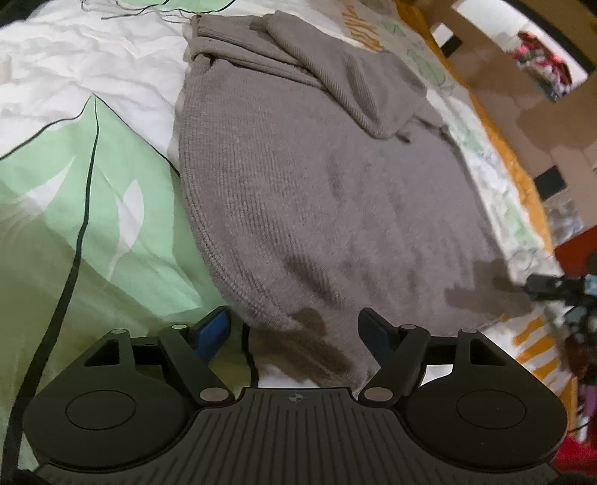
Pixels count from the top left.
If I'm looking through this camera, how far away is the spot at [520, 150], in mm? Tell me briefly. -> The spot at [520, 150] sits about 661 millimetres away.
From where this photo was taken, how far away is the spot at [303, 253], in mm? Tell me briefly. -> Estimated at 187 millimetres.
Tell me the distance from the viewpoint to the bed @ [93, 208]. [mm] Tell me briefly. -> It's about 139 millimetres away.
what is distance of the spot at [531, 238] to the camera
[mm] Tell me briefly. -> It's about 438 millimetres away.
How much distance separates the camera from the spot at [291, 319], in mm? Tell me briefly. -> The spot at [291, 319] sits about 164 millimetres away.
